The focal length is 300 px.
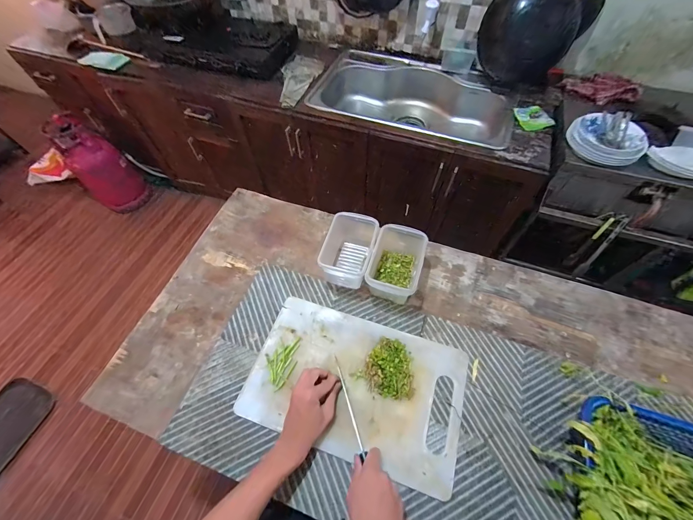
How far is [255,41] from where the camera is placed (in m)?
1.384

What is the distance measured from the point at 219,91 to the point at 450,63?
1.101 meters

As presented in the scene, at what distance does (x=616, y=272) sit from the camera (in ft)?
4.033

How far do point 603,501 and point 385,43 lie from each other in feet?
5.563

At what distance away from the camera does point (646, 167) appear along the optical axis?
3.119 ft

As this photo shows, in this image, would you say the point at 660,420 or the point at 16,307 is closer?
the point at 660,420

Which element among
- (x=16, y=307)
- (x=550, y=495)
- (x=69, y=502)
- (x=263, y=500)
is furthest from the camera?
(x=16, y=307)

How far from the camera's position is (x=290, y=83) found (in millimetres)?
1322

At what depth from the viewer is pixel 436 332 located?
24.51 inches

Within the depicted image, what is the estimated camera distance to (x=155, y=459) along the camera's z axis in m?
1.291

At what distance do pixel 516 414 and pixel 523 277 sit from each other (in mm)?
301

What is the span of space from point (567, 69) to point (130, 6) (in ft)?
6.609

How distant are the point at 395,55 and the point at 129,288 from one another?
6.320 ft

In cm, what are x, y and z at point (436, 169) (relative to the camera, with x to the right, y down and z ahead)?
(36.5, -36.6, 119.8)

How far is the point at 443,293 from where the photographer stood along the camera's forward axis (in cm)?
67.5

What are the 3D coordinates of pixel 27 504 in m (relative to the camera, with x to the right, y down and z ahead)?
(-1.295, 0.994, 1.196)

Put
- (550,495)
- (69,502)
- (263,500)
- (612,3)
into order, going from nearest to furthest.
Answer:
1. (263,500)
2. (550,495)
3. (612,3)
4. (69,502)

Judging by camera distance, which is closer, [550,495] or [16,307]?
[550,495]

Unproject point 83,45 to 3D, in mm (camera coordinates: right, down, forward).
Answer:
(-1416, -1152, 1585)

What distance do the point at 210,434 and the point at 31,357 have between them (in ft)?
5.602

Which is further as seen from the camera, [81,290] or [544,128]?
[81,290]

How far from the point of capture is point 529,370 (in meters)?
0.575

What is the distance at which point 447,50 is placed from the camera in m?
1.326
